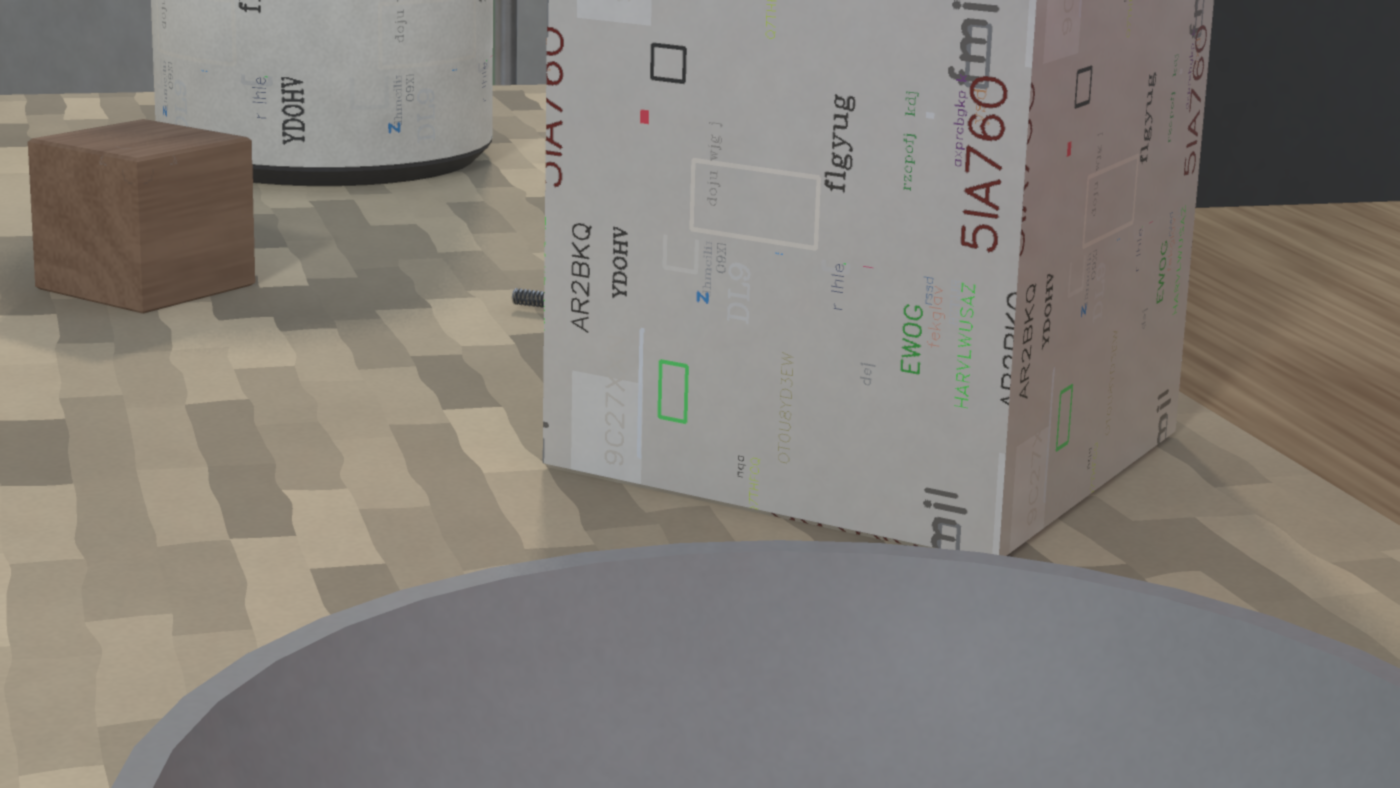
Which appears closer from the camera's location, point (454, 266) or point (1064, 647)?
point (1064, 647)

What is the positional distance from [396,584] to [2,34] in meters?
3.60

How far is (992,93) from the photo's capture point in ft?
0.93

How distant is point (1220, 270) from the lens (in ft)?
1.50

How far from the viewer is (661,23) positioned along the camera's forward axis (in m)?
0.30

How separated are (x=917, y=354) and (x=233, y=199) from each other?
0.533ft

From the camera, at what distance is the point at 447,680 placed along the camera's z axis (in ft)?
0.69

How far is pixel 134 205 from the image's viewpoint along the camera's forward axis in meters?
0.40

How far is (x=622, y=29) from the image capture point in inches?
12.14

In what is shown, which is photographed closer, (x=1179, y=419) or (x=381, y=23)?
(x=1179, y=419)

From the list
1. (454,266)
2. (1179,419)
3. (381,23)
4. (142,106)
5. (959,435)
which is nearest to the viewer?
(959,435)

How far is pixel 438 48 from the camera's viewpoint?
0.51 meters

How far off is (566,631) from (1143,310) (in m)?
0.14

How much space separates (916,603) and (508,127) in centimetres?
37.0

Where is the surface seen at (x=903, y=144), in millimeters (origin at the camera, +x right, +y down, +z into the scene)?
(25, -30, 292)

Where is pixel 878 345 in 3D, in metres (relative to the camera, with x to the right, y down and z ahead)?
(0.022, -0.006, 0.300)

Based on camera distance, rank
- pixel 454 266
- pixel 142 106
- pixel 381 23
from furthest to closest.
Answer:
pixel 142 106
pixel 381 23
pixel 454 266

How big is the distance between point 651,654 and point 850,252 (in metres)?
0.09

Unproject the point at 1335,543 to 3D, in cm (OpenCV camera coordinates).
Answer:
(8.2, 1.9, 31.1)

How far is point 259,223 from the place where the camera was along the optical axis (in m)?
0.47

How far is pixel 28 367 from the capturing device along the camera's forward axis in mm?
372

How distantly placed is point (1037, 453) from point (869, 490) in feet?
0.07

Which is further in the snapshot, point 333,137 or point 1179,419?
point 333,137
